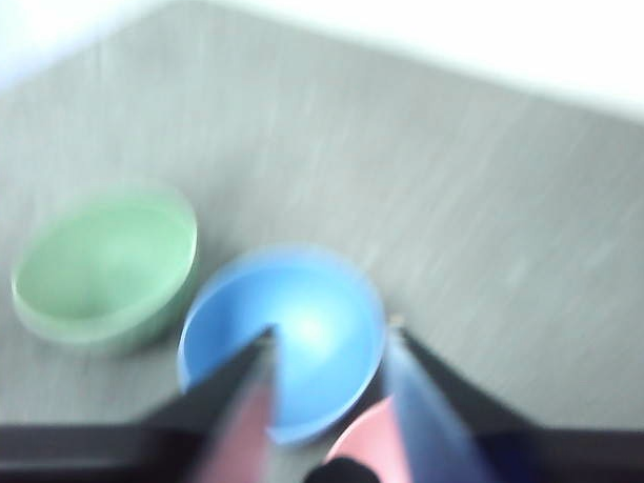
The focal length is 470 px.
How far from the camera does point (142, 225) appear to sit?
1.555 feet

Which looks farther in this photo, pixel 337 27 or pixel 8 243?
pixel 337 27

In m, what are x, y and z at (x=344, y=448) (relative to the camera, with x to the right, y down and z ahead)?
(0.015, 0.136, 0.312)

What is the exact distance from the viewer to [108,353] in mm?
437

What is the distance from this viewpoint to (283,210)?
0.540m

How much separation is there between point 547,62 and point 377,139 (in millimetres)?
274

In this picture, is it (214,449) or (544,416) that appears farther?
(544,416)

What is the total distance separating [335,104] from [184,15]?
377mm

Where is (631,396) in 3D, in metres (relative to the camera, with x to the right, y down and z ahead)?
(0.254, 0.127, 0.382)

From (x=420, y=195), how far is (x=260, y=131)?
0.238 meters

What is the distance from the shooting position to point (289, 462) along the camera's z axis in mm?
368

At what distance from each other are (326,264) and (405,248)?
13.4 cm

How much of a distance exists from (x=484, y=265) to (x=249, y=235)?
9.79 inches

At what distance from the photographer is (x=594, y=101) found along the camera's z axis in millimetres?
647

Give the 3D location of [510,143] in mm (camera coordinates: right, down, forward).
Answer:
(240, -125, 600)

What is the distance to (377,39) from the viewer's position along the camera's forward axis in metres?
0.777

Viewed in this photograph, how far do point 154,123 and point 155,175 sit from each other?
10.8cm

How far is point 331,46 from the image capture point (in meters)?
0.769

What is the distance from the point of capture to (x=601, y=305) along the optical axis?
439 mm

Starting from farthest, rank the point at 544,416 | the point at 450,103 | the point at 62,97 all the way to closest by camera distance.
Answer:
the point at 62,97 > the point at 450,103 > the point at 544,416

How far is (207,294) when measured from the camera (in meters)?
0.379

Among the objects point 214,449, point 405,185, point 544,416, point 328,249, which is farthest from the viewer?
point 405,185
